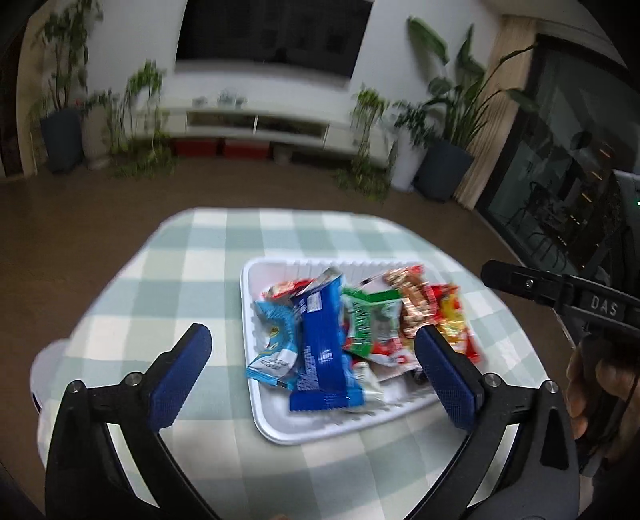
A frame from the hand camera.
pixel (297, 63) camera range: 150.7 cm
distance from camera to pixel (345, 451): 17.1 cm
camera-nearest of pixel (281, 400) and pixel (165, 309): pixel (281, 400)
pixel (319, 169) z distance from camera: 205.1 cm
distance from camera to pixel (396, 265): 36.1 cm
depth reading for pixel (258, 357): 20.0 cm
